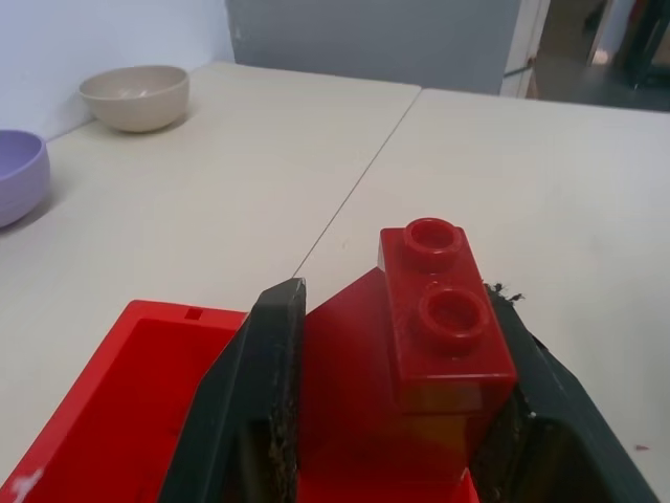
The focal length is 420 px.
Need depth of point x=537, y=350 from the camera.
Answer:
Close to 6.9 centimeters.
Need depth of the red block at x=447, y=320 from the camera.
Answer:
Close to 6.7 centimeters.
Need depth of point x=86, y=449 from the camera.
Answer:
Close to 16.6 centimeters.
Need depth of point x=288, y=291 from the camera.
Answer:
Close to 8.5 centimeters.
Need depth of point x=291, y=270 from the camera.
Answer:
Close to 34.6 centimeters.
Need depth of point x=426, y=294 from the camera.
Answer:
Close to 6.6 centimeters.
